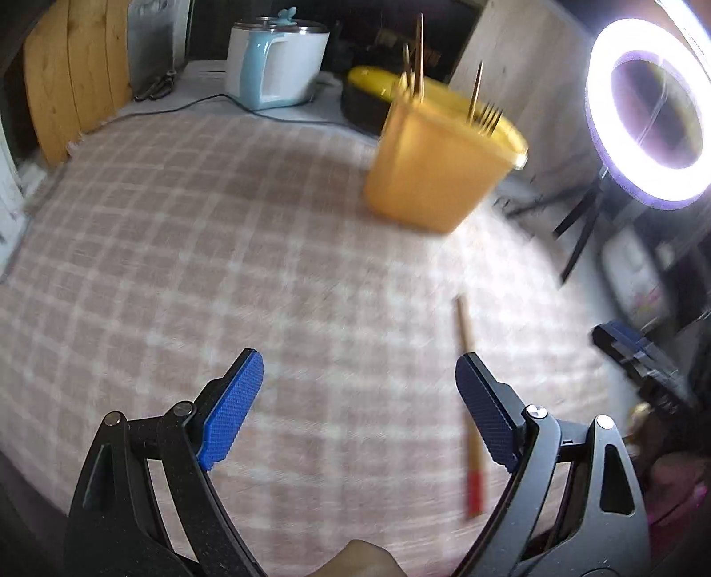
Prompt: How far away does the chopsticks located at x=475, y=462 sit from the point where this was shot? Reply in plain English.
Response: The camera is 182 millimetres from the chopsticks located at x=475, y=462.

Prompt: How far away does the bin located at x=440, y=164 sit from the point where this was shot? Reply in plain English.
Response: The camera is 225 millimetres from the bin located at x=440, y=164.

Prompt: How far away does the checked cloth located at x=178, y=249 sit from the point where this was shot? Reply in plain English.
Response: The camera is 205 millimetres from the checked cloth located at x=178, y=249.

